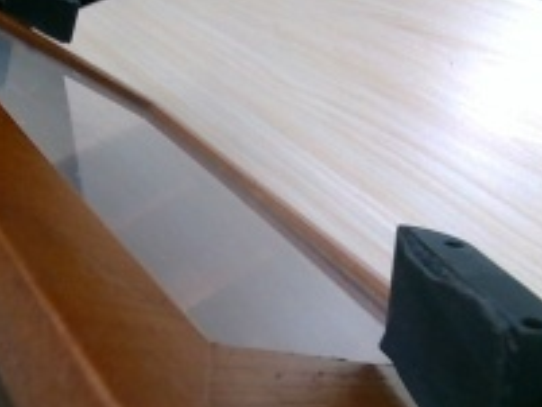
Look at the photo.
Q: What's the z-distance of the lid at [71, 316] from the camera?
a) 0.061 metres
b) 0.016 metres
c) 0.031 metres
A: a
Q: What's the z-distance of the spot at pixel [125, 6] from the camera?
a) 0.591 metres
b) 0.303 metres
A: a
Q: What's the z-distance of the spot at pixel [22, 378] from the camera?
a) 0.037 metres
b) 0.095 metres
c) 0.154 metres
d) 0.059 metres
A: d
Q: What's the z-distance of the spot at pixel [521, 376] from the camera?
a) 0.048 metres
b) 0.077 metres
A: b
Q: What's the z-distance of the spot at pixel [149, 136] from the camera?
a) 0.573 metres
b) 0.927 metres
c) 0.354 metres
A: c
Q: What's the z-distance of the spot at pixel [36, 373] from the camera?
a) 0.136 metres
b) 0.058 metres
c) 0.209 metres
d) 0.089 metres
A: b
